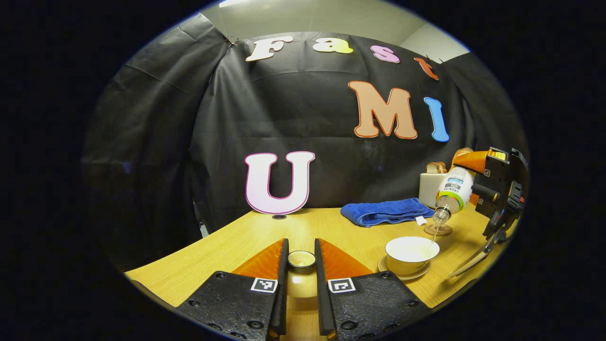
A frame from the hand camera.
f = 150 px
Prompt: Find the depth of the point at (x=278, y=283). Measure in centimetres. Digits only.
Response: 7

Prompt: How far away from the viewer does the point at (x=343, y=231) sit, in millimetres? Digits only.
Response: 369

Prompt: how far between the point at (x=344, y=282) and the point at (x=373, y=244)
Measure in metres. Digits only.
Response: 0.27

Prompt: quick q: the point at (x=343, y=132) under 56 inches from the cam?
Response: Yes

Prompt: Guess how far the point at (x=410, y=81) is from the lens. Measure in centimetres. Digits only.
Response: 52

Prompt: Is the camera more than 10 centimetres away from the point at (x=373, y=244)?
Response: Yes

